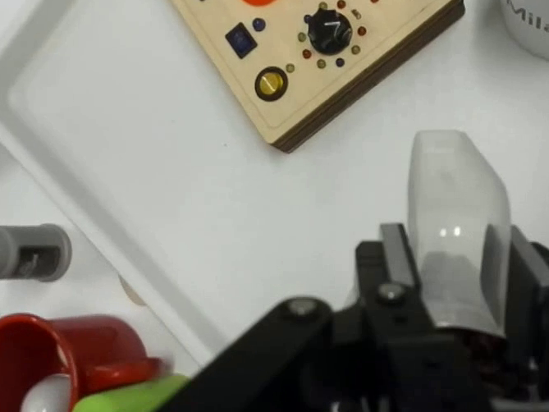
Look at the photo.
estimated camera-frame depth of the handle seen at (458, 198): 6.7 in
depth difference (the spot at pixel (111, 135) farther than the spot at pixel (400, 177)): 4.0 in
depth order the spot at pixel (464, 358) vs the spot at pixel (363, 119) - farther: the spot at pixel (363, 119)
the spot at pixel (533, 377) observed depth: 5.3 in
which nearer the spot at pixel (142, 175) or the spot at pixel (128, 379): the spot at pixel (128, 379)
